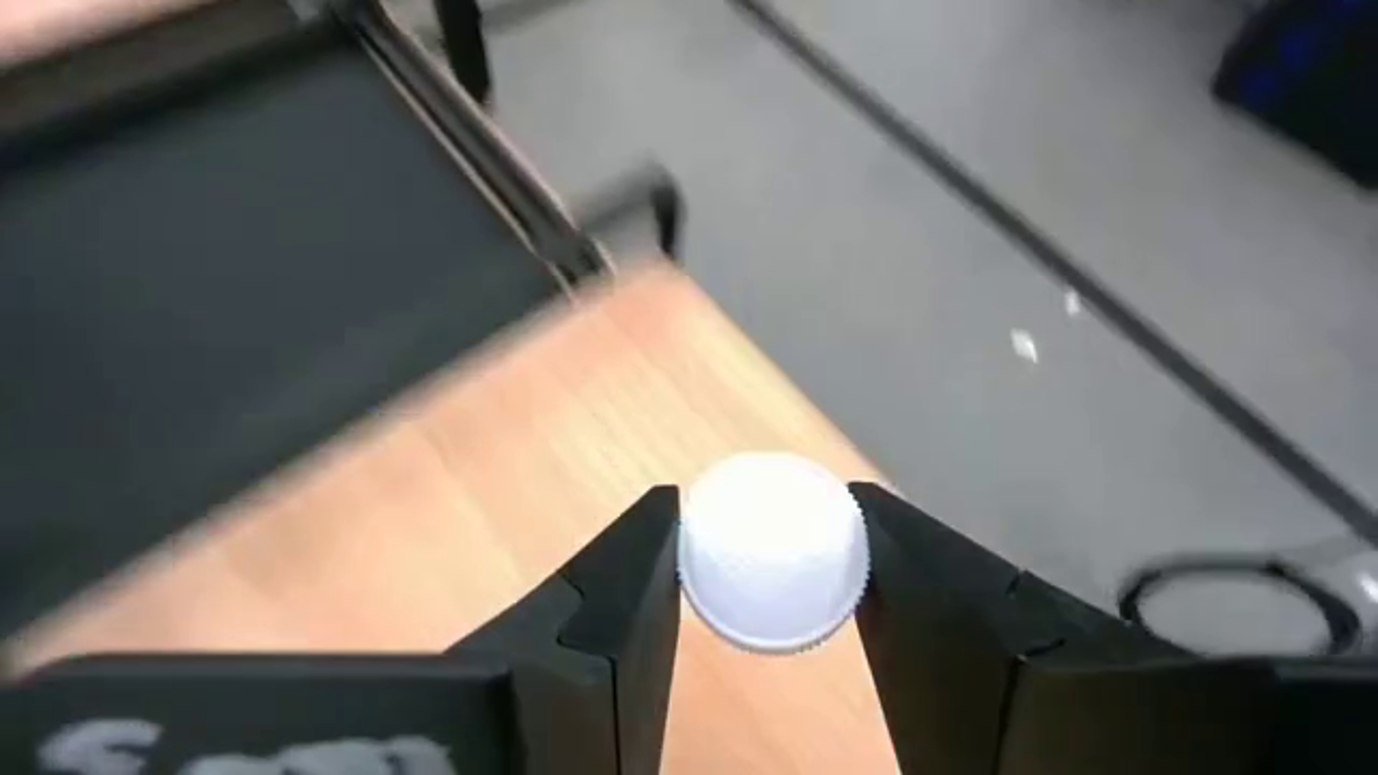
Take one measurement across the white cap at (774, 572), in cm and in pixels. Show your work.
Actual span ≈ 2.6 cm
Edges: (774, 453), (774, 651)
Span in the image = 651 − 453 = 198 px
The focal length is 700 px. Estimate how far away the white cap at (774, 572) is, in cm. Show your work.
Distance = focal length × actual span / span in the image = 700 × 2.6 / 198 = 9.2 cm
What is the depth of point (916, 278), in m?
1.505
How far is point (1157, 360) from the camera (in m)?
1.448
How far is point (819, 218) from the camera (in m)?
1.561
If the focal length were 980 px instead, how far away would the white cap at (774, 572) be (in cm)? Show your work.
Distance = focal length × actual span / span in the image = 980 × 2.6 / 198 = 12.9 cm
